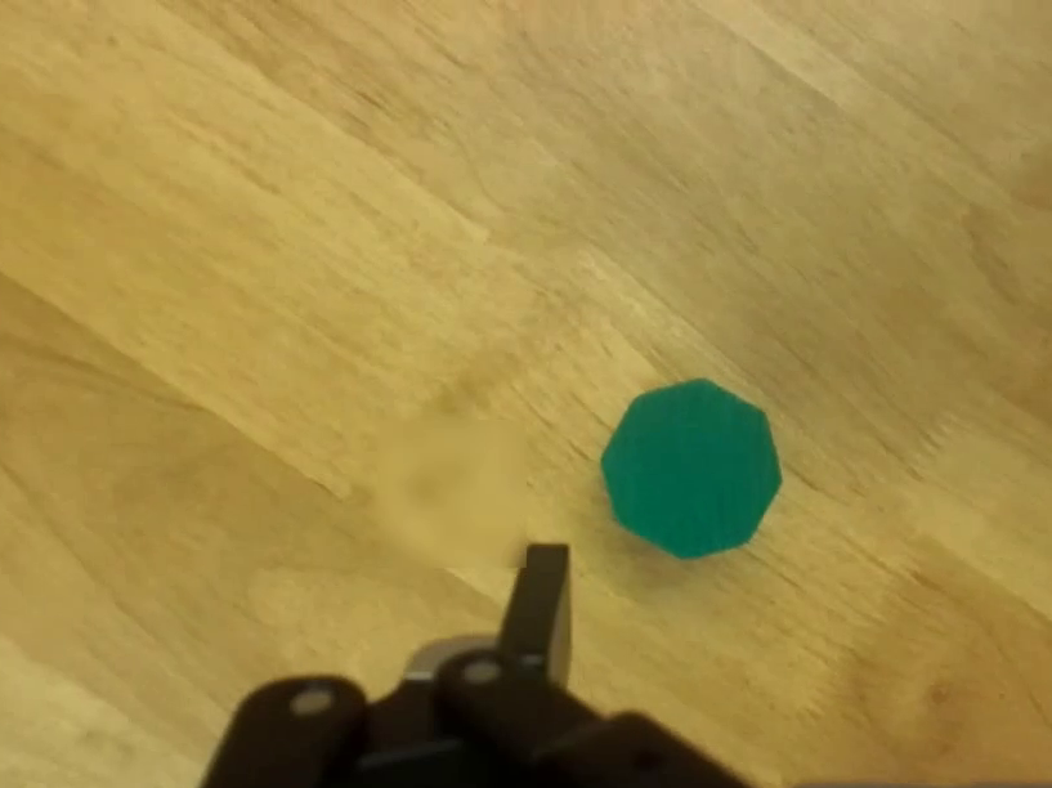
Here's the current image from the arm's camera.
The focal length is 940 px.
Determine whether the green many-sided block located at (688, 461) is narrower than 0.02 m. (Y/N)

N.

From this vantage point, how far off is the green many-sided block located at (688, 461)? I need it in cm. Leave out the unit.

20.2

